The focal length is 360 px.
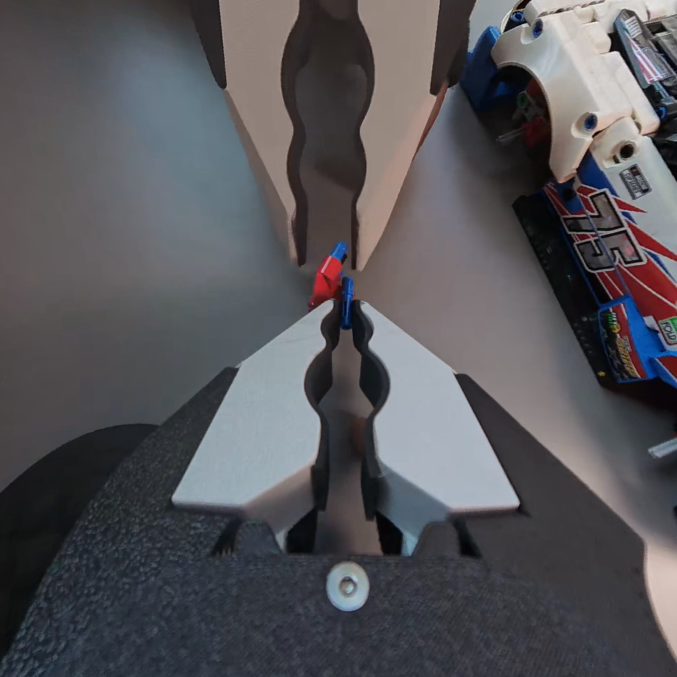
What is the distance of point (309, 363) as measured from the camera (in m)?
0.10

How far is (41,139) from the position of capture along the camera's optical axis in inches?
6.94

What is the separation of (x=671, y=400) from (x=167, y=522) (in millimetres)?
204

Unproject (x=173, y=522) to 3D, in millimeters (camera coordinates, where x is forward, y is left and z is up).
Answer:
(62, 28, -31)

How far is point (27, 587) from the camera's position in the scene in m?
0.12

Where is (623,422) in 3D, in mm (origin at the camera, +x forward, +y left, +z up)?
(155, -127, -37)

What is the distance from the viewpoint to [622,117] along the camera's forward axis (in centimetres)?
13.4

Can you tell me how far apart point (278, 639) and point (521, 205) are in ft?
0.62

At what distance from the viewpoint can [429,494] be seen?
6.5 centimetres

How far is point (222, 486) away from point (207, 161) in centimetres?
16.4

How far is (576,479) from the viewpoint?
0.219ft

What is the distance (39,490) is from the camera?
0.13 metres

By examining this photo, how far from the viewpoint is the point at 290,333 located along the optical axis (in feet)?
0.36

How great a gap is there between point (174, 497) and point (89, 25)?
0.25m

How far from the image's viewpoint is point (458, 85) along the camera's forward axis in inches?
7.56

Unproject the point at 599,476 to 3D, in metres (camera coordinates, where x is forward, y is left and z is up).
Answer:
(0.150, -0.112, -0.059)

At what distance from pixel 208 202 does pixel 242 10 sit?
0.08 meters

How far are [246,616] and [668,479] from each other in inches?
7.39
